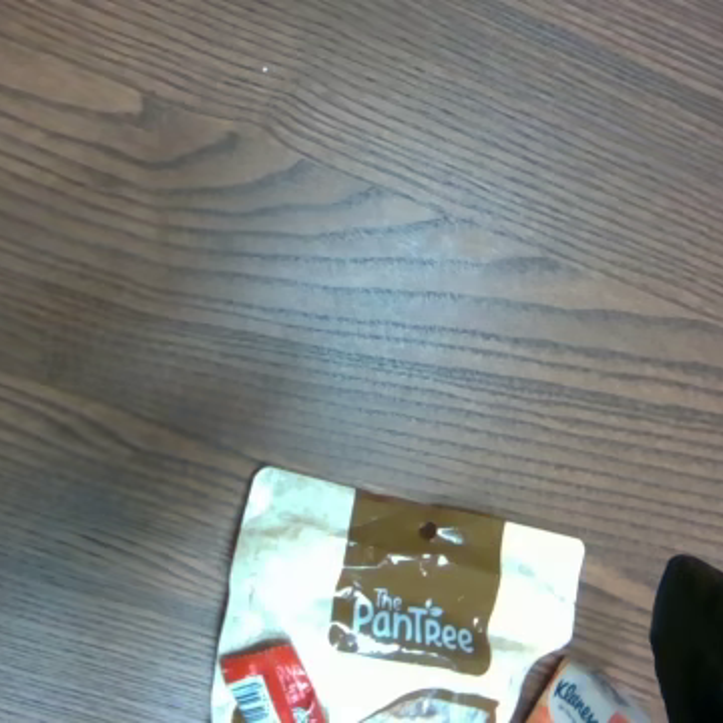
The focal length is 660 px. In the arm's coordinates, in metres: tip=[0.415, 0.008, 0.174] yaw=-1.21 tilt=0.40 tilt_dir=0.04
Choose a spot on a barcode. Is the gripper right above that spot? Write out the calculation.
Barcode: at (250, 693)
Going straight down, the gripper lands at: (243, 411)
Offset right in the picture ≈ 0.002 m
Offset up in the picture ≈ -0.114 m
Picture right, in the arm's axes = (cos(yaw), sin(yaw)) = (cos(-1.21), sin(-1.21)) = (0.353, -0.936)
Picture up, in the arm's axes = (-sin(yaw), cos(yaw)) = (0.936, 0.353)
Move = offset right × picture right + offset up × picture up = 0.002 × (0.353, -0.936) + (-0.114) × (0.936, 0.353) = (-0.106, -0.042) m
Target = tip + move = (0.415, 0.008) + (-0.106, -0.042) = (0.309, -0.034) m
Length of the move = √((-0.106)² + (-0.042)²) = 0.114 m
Lined up (within 0.02 m)? 0.114 ≥ 0.02, so no
